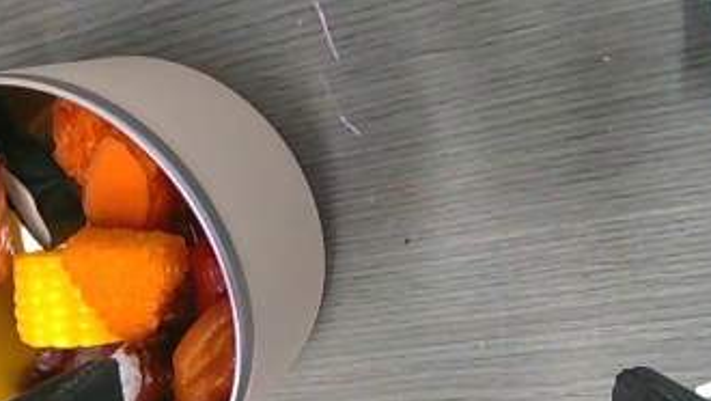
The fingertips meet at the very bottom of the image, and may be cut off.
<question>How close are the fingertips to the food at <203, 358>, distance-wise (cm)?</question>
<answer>8.6</answer>
